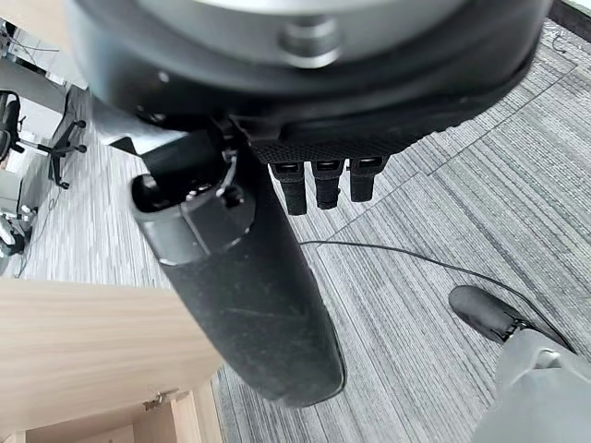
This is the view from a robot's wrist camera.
Given the spot at 493,120 and the spot at 327,225, return the one closer to the camera. Reply in plain English.
Answer: The spot at 493,120, I think.
Depth reading at the spot at 278,250 (millimetres)? Reply in plain English.
Answer: I'd estimate 70mm.
Guess how far the spot at 511,311 is from the lens. (Unit: millimetres) Reply in plain English.
Answer: The depth is 497mm.
Which has the larger depth value, the spot at 162,403 or the spot at 355,394? Reply in plain English.
Answer: The spot at 162,403 sits farther back.
The spot at 19,330 — depth (millimetres)? Reply in plain English.
Answer: It's 373mm away.
distance from the spot at 355,394 to the spot at 278,250 (millimetres)? Reply in plain English.
Answer: Looks like 683mm.
Tell me the distance between the spot at 511,311 and the spot at 19,330. (Unit: millimetres) Reply in plain English.
Answer: 763mm or so.
